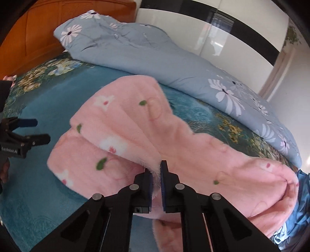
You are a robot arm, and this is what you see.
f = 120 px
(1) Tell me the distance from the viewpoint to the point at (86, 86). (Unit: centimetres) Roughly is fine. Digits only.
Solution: 34
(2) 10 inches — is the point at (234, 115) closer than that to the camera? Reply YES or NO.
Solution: NO.
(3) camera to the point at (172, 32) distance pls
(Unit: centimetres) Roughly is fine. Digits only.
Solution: 117
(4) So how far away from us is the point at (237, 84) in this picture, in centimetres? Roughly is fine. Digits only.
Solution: 78
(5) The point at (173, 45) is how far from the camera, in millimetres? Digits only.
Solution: 1062
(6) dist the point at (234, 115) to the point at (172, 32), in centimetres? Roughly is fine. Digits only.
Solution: 152
